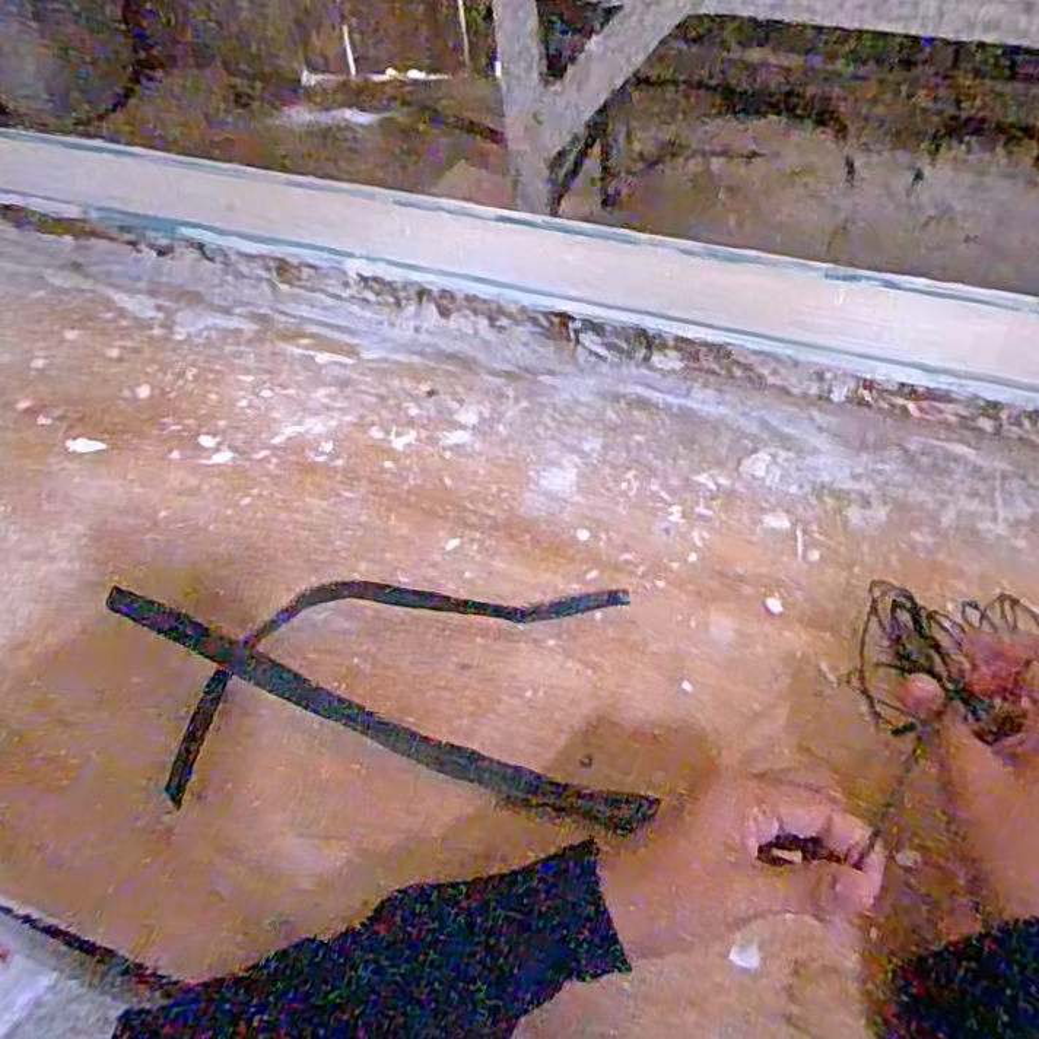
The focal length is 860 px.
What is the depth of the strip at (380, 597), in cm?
52.4
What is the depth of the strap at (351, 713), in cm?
48.2
